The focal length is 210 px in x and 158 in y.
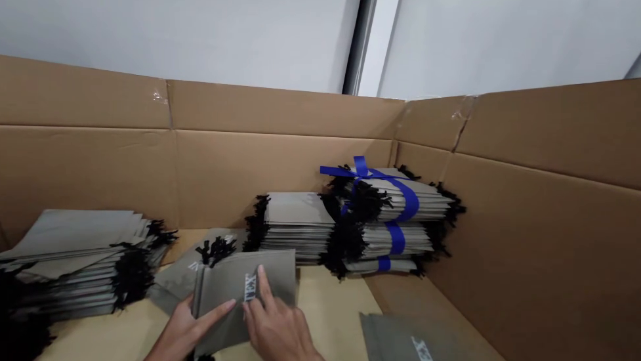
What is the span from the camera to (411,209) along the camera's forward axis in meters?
0.496

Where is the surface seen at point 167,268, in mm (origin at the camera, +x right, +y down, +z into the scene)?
(-388, 293, 541)

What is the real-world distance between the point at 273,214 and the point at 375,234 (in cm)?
27.0

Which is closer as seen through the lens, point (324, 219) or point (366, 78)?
point (324, 219)

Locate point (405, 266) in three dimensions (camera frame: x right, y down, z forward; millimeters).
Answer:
(214, 286, 599)

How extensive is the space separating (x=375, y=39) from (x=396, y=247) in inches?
33.01

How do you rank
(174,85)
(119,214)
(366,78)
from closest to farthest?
(174,85), (119,214), (366,78)

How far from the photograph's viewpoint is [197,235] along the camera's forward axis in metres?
0.689

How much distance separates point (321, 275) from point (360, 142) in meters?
0.533

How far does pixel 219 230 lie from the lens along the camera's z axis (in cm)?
72.7

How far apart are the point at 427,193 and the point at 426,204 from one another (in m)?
0.036

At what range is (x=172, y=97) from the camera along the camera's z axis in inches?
19.23

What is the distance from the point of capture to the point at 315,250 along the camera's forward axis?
0.585 meters

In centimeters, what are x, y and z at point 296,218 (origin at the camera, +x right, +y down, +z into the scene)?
(-6.6, 13.3, 57.8)

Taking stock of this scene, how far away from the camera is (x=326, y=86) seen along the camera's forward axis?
71.3 cm

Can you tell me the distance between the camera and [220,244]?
1.435 ft

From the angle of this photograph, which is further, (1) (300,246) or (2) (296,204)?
(2) (296,204)

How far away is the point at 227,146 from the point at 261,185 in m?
0.204

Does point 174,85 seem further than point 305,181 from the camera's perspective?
No

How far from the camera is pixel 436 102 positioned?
554 millimetres

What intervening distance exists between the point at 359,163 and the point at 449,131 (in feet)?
0.826

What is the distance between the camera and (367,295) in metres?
0.560

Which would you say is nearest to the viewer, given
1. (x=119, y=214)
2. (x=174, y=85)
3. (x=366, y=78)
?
(x=174, y=85)
